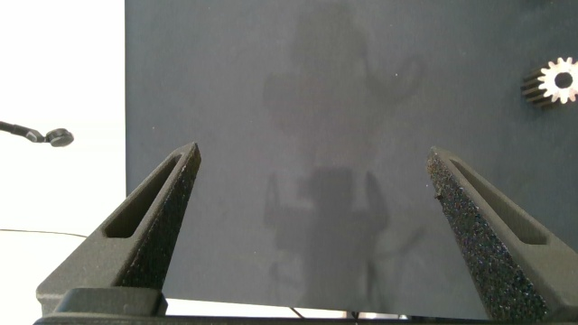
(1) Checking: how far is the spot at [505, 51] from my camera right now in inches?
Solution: Depth: 11.7 in.
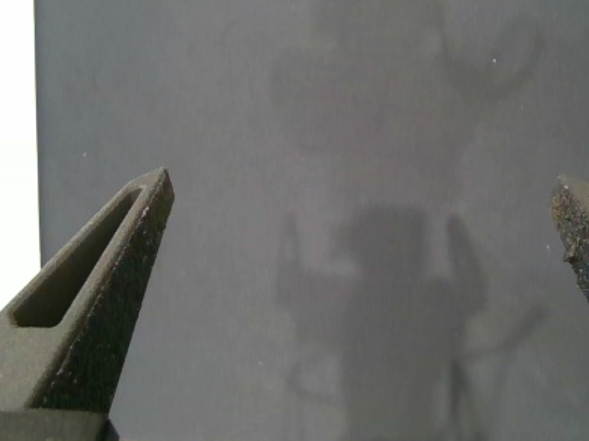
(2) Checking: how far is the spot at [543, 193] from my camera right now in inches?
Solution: Depth: 11.7 in.
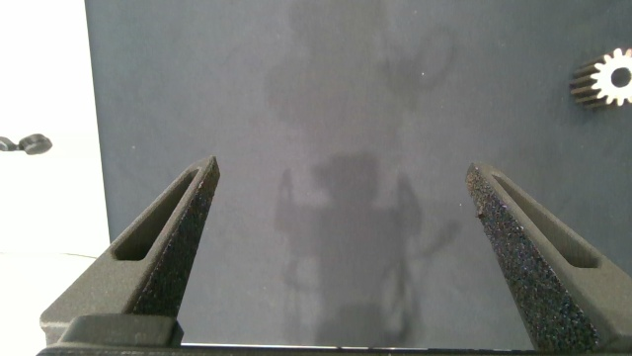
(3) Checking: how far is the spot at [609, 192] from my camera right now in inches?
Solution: Depth: 10.8 in.
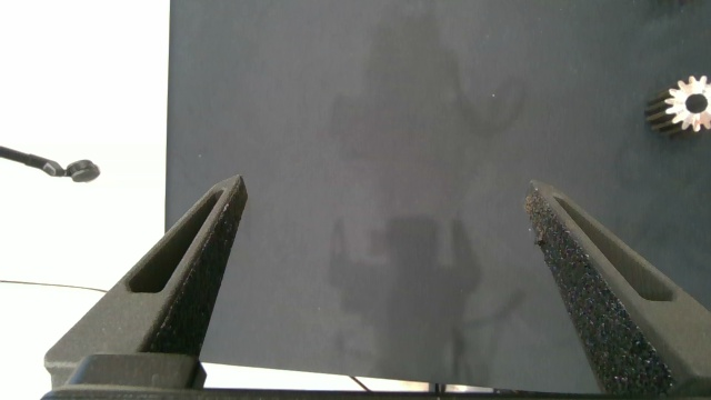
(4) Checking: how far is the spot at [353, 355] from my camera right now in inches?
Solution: Depth: 13.1 in.
